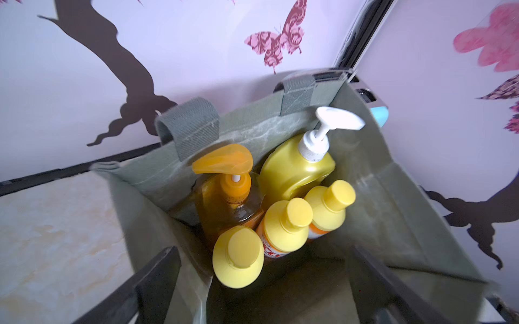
Does the extended centerline of the gripper come within 0.03 m of the orange pump bottle located at (x=224, y=202)? Reply YES or NO.
Answer:
NO
What's the forward offset of the big yellow pump bottle located at (x=295, y=168) from the fingertips along the tool axis, in m? A rough figure will do. Number only.
Answer:
0.15
Report the distance the orange pump bottle located at (x=224, y=202) lies ahead of the fingertips along the gripper's heading. Give it in m. A rough figure will do. Number only.
Answer:
0.11
Is the gripper lined up with the big yellow pump bottle located at (x=295, y=168) to within 0.04 m? Reply YES or NO.
Answer:
NO
